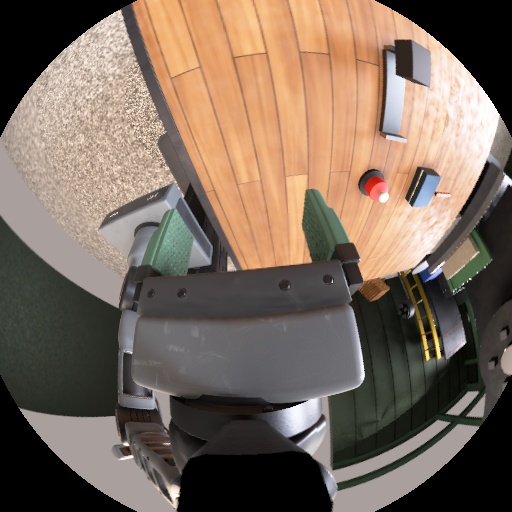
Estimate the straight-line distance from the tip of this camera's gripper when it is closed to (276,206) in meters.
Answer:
0.359

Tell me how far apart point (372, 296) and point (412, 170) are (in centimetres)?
370.2

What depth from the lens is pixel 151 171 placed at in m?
1.081

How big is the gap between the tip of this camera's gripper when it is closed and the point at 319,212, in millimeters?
59

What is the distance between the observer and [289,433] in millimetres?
31

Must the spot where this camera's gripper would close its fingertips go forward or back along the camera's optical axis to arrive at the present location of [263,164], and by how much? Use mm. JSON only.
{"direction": "forward", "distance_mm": 226}

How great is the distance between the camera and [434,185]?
0.299 meters

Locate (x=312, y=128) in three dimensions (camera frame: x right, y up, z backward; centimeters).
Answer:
(12.0, 27.1, -27.7)

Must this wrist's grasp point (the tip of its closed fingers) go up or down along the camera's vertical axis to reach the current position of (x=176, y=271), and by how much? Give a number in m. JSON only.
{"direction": "down", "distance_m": 0.042}

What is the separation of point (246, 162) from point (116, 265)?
2.930 metres

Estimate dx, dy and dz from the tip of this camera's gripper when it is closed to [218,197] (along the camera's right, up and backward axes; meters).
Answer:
(-0.088, 0.123, -0.295)

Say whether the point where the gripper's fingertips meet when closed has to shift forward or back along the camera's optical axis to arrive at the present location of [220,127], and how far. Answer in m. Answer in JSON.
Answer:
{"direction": "forward", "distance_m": 0.143}

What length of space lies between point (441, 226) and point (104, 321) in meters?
6.791

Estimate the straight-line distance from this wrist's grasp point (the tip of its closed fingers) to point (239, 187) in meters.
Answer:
0.311

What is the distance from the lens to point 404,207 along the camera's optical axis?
455 mm

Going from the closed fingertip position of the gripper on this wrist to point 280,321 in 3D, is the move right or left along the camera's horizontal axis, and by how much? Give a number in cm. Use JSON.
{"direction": "right", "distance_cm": 1.9}

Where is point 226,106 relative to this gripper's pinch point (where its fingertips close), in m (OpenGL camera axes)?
(-0.046, 0.256, -0.106)

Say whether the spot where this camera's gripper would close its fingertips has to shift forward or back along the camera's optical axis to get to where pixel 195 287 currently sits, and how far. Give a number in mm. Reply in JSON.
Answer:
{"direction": "back", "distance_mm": 59}

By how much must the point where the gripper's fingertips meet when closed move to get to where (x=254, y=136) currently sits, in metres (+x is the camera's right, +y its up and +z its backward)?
(0.008, 0.218, -0.167)

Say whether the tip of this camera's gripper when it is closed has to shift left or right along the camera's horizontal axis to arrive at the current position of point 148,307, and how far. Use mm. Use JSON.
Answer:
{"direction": "left", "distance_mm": 38}
